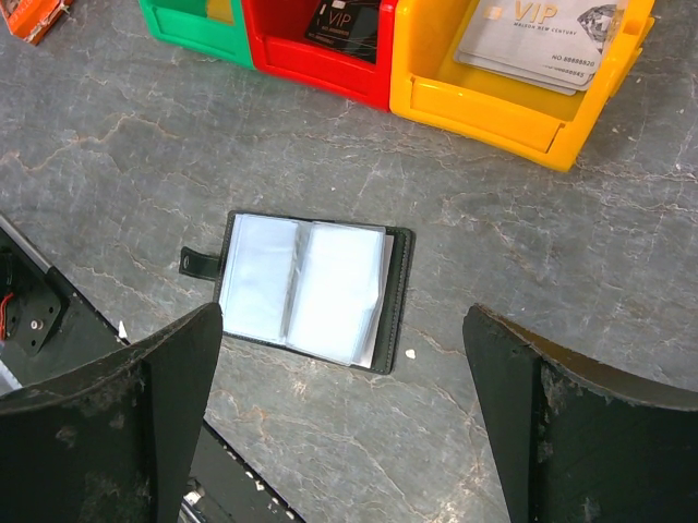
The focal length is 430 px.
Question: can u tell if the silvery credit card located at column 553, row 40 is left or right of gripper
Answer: Right

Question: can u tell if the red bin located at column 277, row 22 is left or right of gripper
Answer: Left

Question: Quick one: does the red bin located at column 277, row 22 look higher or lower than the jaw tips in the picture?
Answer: Higher

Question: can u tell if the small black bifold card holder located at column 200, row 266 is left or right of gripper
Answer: Left

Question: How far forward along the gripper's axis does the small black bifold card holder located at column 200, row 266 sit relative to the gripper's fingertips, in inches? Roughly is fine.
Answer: 6in

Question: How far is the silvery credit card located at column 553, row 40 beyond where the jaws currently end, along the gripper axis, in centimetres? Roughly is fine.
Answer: 20cm

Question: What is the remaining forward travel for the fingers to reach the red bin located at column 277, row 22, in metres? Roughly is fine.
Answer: 0.26m

